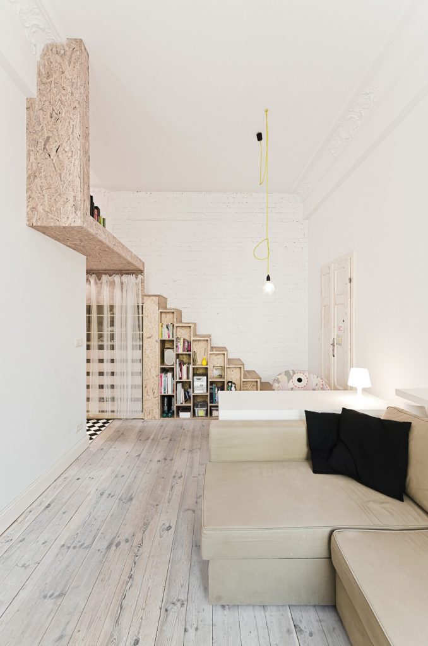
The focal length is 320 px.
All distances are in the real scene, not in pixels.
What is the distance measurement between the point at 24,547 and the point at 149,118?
11.8 ft

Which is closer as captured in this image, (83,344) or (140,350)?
(83,344)

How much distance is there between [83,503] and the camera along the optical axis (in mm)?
2400

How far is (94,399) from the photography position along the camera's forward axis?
14.7ft

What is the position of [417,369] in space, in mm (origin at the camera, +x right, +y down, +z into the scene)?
(1437, 327, 2271)

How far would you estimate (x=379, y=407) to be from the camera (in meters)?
2.43

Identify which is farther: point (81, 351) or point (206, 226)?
point (206, 226)

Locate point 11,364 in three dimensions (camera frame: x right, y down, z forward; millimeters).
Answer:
(-1390, 284, 2211)

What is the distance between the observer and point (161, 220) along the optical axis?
4.95 meters

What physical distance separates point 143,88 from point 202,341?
119 inches

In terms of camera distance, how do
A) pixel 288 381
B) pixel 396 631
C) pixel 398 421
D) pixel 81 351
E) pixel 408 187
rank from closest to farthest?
pixel 396 631 → pixel 398 421 → pixel 408 187 → pixel 81 351 → pixel 288 381

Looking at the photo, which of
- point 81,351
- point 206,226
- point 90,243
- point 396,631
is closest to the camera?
point 396,631

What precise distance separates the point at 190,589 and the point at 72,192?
2.57 metres

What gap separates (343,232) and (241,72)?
1852mm

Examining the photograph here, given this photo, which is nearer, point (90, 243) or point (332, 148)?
point (90, 243)

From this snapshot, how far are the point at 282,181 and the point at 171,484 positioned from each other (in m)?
4.08

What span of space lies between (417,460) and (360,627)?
0.81 metres

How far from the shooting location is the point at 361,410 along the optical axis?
2320 millimetres

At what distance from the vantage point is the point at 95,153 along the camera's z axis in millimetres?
3838

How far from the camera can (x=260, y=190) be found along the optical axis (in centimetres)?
488

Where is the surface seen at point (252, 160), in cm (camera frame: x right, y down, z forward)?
(47, -200, 397)

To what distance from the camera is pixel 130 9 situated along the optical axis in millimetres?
2053

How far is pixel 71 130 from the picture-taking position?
237 centimetres
